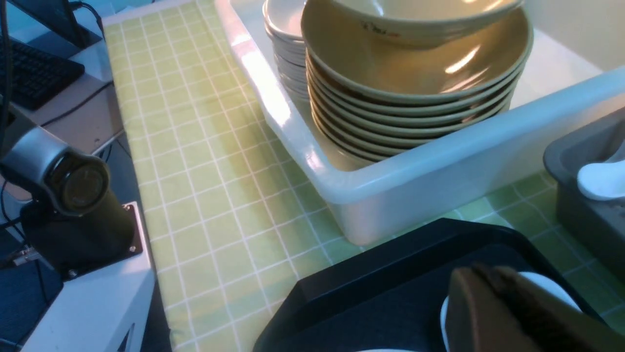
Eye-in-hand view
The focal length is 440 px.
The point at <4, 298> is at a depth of 55.6 inches.
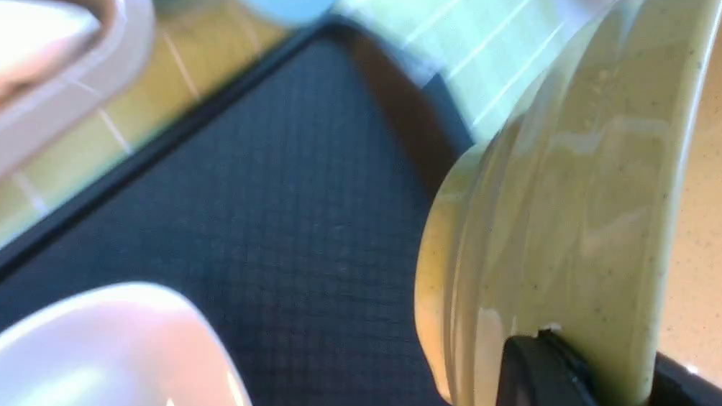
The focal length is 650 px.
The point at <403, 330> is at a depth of 15.5 inches.
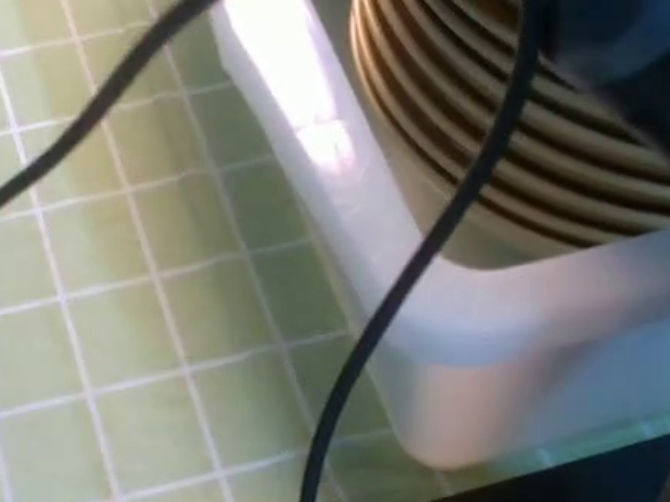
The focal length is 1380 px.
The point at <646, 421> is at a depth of 20.5 inches.
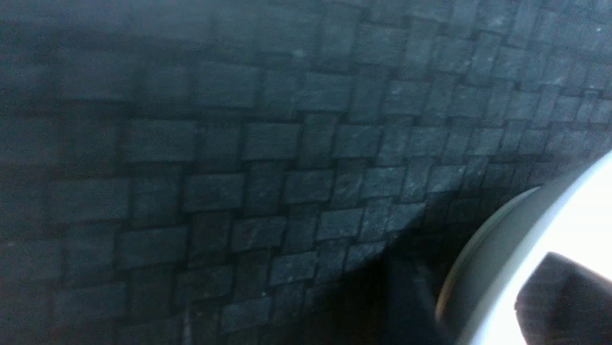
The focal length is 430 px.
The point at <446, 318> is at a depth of 3.7 inches.
